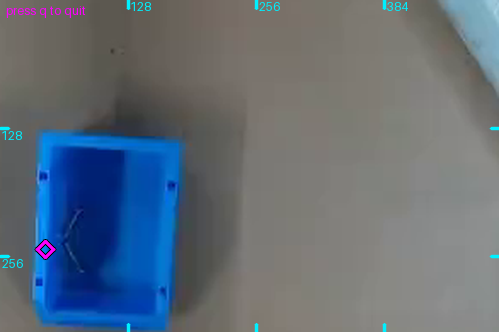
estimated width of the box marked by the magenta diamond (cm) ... 11
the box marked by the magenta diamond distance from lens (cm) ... 54
